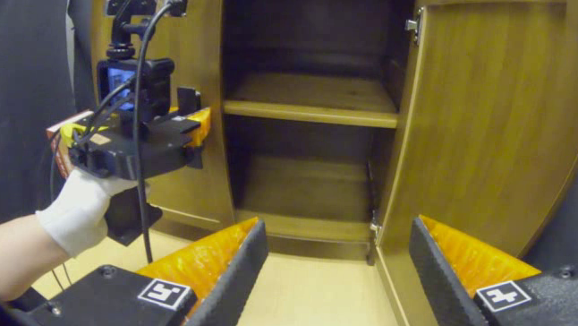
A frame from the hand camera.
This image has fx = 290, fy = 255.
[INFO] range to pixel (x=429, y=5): 26.6 cm
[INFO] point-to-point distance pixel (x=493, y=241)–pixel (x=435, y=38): 25.9 cm
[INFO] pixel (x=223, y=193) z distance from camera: 53.0 cm
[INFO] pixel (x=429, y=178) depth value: 31.4 cm
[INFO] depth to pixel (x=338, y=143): 83.2 cm
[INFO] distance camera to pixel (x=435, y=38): 27.0 cm
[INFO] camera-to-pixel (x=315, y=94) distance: 50.9 cm
